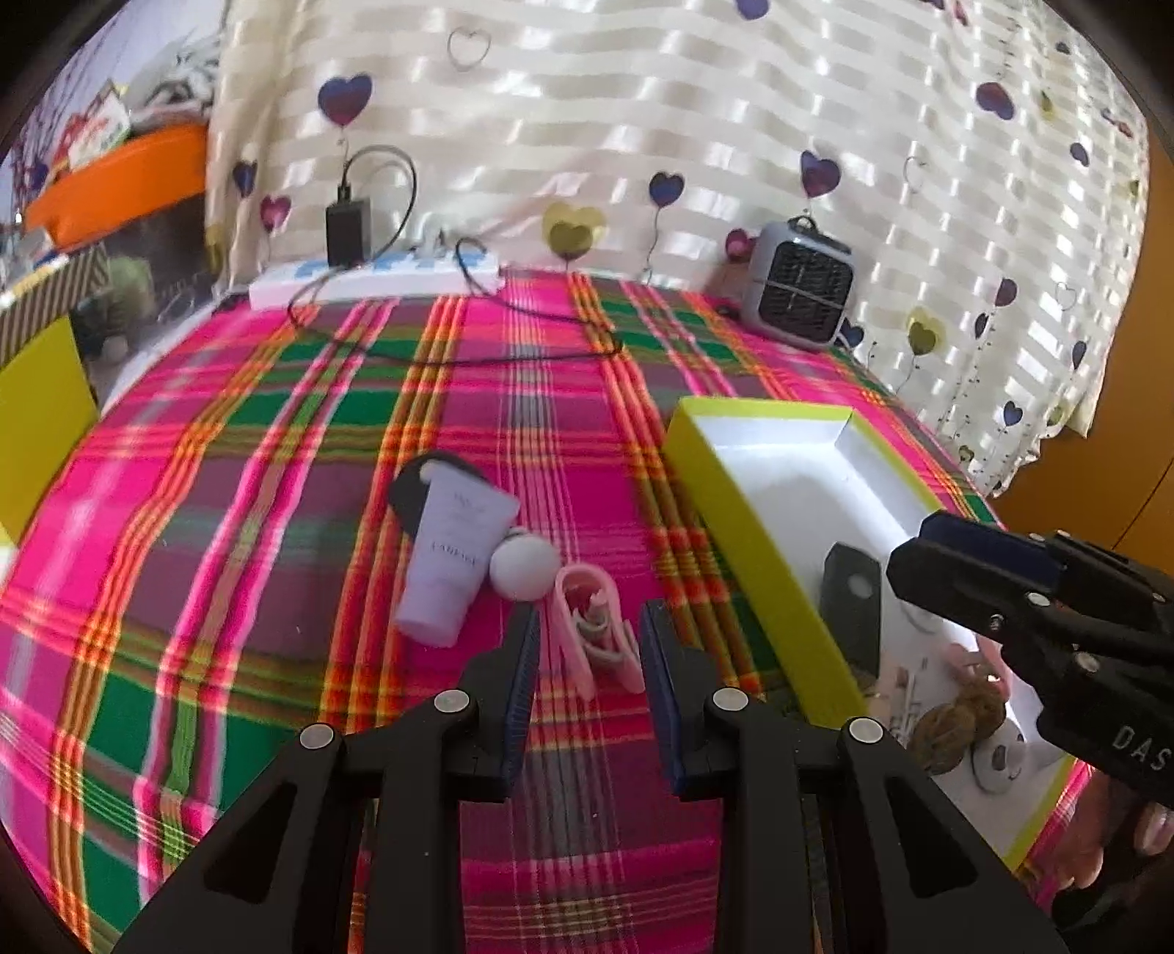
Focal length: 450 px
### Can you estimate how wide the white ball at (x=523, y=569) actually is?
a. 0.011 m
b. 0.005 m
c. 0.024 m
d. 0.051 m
c

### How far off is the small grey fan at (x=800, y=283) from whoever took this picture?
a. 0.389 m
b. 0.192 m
a

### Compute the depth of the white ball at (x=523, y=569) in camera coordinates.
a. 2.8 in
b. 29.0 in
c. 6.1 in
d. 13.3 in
c

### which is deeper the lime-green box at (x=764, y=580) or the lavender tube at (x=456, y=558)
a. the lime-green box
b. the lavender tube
a

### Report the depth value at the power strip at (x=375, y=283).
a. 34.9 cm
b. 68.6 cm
a

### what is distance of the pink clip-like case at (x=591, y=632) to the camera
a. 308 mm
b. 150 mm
b

